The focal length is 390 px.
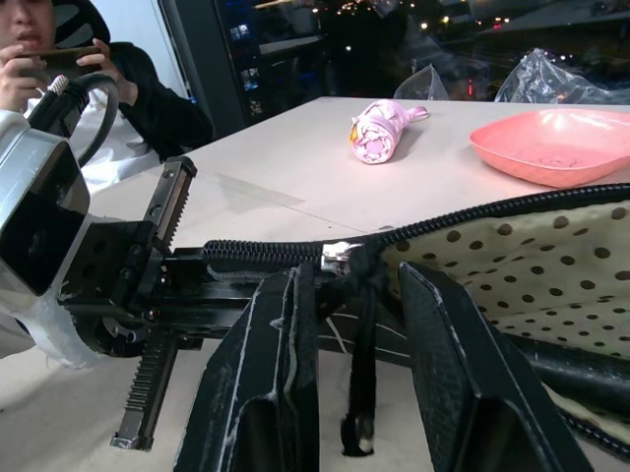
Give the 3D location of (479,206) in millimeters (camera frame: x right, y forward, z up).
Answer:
(38, 87, 7)

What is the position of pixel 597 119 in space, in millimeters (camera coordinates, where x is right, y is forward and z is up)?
(290, 392, 123)

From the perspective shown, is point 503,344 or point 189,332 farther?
point 189,332

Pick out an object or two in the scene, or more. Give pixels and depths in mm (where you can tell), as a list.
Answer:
- person (126, 90)
- zipper slider (339, 253): 97 mm

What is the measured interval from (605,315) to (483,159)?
0.331 metres

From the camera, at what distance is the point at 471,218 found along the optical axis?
3.40 inches

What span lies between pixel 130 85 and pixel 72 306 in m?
0.867

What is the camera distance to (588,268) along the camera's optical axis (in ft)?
0.301

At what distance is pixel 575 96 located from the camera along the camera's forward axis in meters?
0.797

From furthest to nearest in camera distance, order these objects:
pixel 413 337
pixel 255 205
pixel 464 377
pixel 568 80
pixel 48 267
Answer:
pixel 568 80
pixel 255 205
pixel 48 267
pixel 413 337
pixel 464 377

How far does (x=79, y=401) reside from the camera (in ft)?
0.769

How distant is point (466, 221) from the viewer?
8.7 cm

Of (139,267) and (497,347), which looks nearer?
(497,347)

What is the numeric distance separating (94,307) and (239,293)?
5.0cm

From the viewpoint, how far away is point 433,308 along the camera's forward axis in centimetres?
7.5

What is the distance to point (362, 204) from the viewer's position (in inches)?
15.37

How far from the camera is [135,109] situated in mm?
883

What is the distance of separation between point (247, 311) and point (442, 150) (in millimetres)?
448
